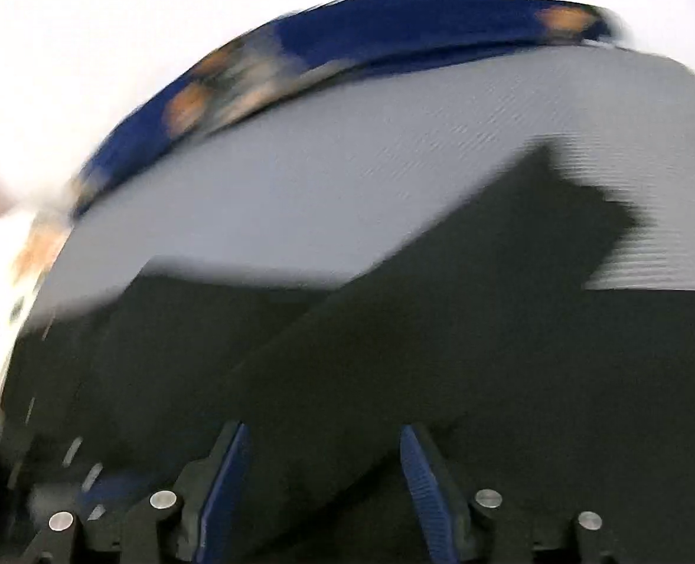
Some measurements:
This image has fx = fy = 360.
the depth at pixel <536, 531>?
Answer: 6.2cm.
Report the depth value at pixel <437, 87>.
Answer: 35.6cm.
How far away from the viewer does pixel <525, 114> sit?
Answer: 27.8cm.
